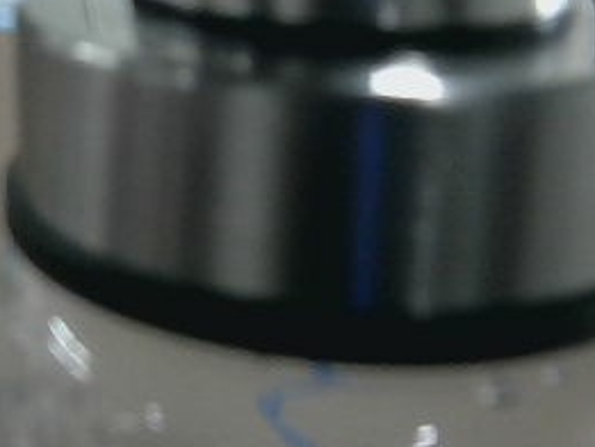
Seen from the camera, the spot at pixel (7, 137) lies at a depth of 475 mm.
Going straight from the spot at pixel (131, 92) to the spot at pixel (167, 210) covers 36 mm.
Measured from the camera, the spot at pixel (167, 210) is 292 mm away.
